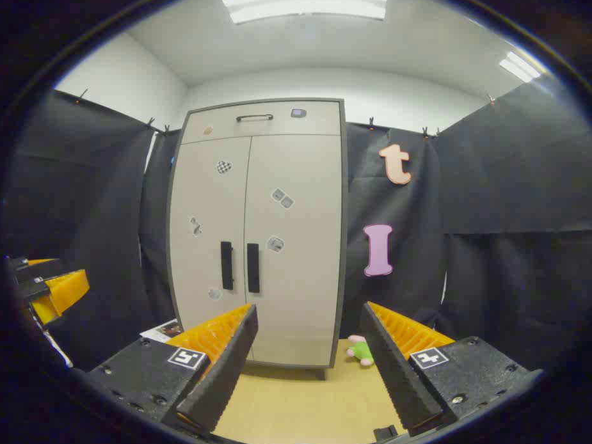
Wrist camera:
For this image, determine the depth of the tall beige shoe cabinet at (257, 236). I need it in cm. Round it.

53 centimeters or so.

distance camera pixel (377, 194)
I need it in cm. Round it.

Roughly 108 centimeters.

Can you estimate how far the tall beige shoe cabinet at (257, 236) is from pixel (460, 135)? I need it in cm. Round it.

I get 134 centimeters.

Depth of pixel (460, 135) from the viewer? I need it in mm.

I'd estimate 854 millimeters.

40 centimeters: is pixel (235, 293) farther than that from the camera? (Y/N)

Y.

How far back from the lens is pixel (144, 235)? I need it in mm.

Maybe 1046 millimeters.

